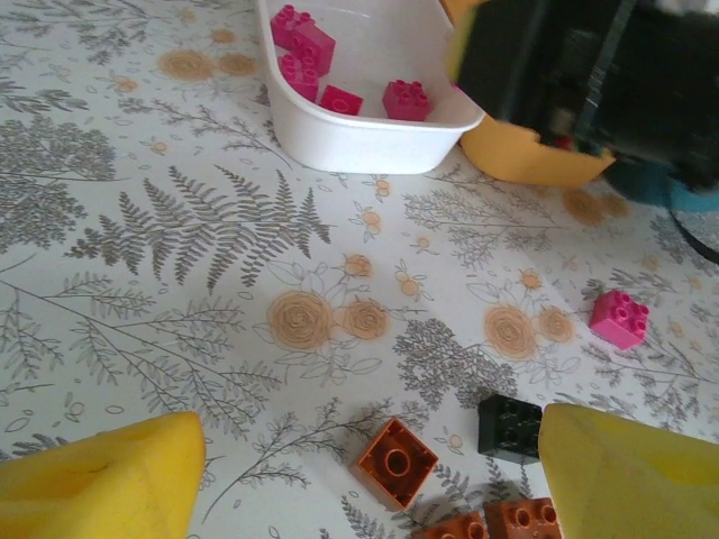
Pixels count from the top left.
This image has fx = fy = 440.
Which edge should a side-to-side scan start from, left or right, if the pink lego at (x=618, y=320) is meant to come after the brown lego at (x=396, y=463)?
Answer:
left
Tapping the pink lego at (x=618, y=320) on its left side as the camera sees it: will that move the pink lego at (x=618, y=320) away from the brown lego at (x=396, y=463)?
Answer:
yes
